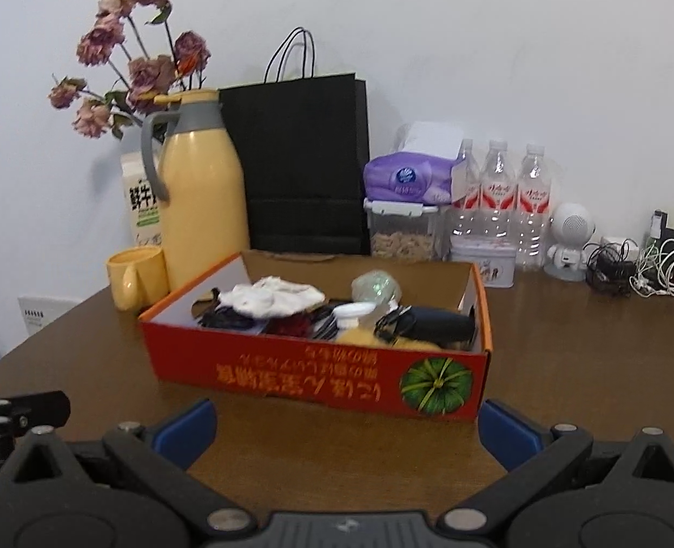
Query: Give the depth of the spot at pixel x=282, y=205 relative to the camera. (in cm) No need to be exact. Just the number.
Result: 67
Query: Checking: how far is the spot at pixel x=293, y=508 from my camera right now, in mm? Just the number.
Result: 241
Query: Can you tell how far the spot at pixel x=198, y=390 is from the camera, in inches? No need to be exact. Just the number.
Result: 15
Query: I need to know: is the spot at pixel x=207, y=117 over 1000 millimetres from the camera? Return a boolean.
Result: False
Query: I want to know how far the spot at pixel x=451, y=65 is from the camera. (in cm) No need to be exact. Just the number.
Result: 63
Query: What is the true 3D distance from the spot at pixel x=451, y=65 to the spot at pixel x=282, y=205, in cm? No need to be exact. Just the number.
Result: 39
